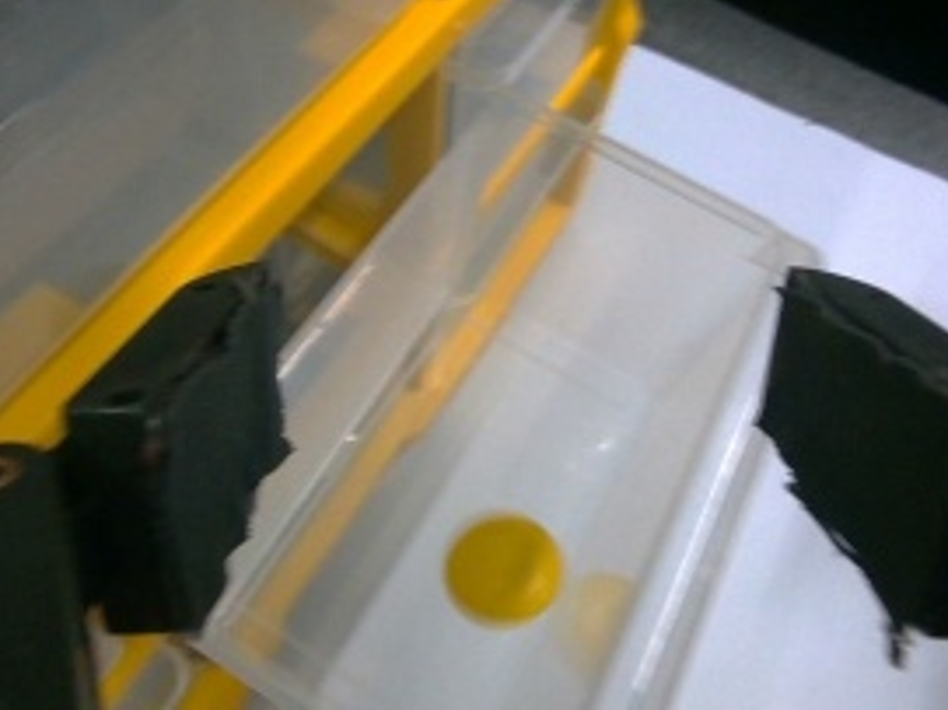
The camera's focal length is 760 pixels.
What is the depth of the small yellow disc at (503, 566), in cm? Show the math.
Physical size ≈ 2.4 cm
Edge pixels: (503, 515), (503, 624)
Size in pixels = 624 - 515 = 109 px
Distance from the camera = focal length × physical size / size in pixels = 760 × 2.4 / 109 = 16.7 cm
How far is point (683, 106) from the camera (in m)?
0.45
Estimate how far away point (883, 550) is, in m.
0.08
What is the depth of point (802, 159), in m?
0.43
